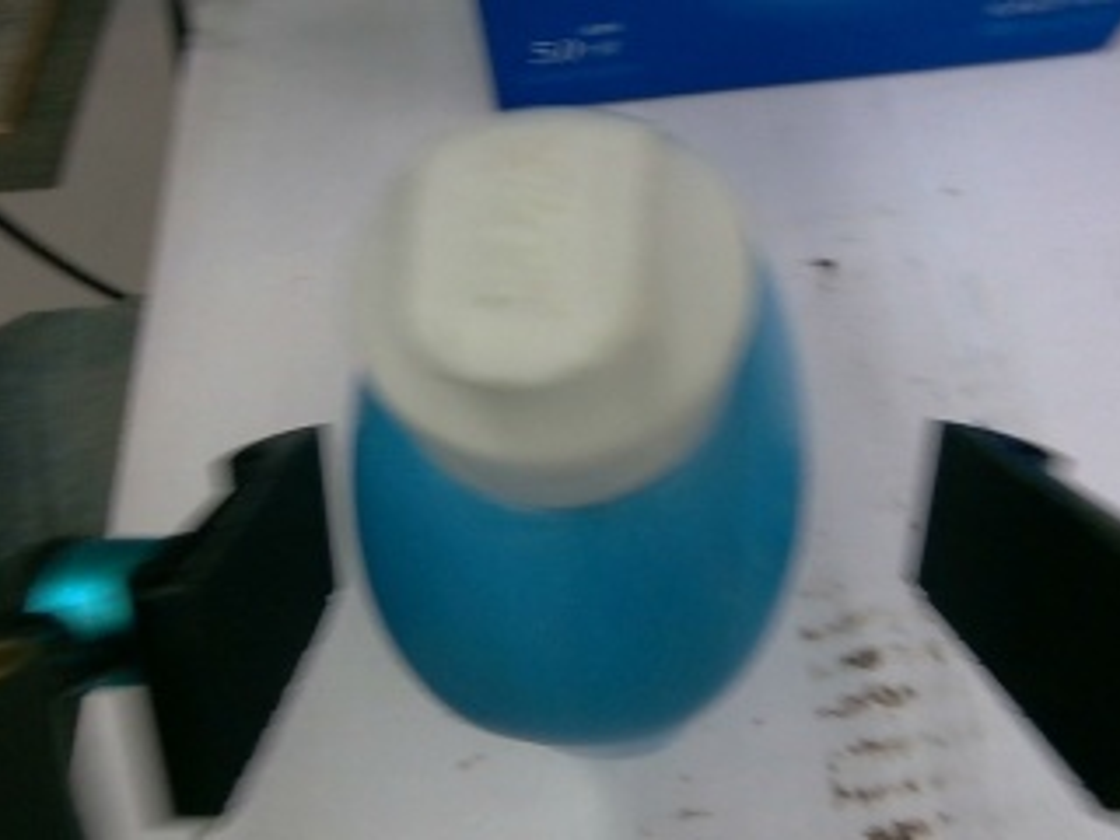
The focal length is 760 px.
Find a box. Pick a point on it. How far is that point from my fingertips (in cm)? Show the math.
Where the fingertips would meet: at (605, 463), depth ≈ 11.2 cm
Box: at (579, 50), depth ≈ 28.2 cm
Forward = object depth - fingertip depth = 28.2 - 11.2 = 17.0 cm
Right of the fingertips ≈ 0.4 cm
Down from the fingertips ≈ -14.4 cm
Straight-line distance = √(forward² + right² + down²) = √(17.0² + 0.4² + (-14.4)²) = 22.3 cm
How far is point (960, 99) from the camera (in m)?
0.29
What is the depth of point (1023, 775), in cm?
20.4
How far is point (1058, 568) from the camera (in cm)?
7.2
